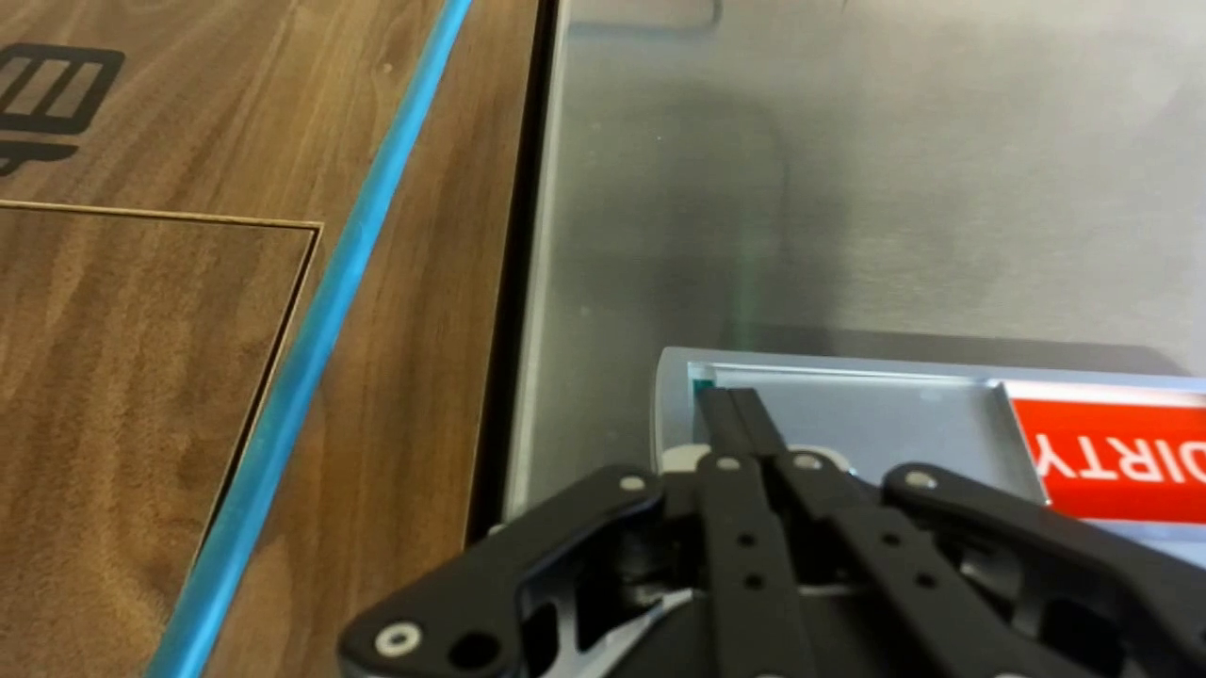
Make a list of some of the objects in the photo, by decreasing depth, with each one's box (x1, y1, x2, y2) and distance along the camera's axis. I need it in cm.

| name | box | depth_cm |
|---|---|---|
| dishwasher sign | [0, 43, 124, 177] | 26.6 |
| stainless steel dishwasher | [504, 0, 1206, 516] | 25.9 |
| brown wooden cabinet | [0, 0, 538, 677] | 22.6 |
| dishwasher sign | [1006, 383, 1206, 524] | 18.7 |
| blue tape strip | [145, 0, 472, 678] | 12.6 |

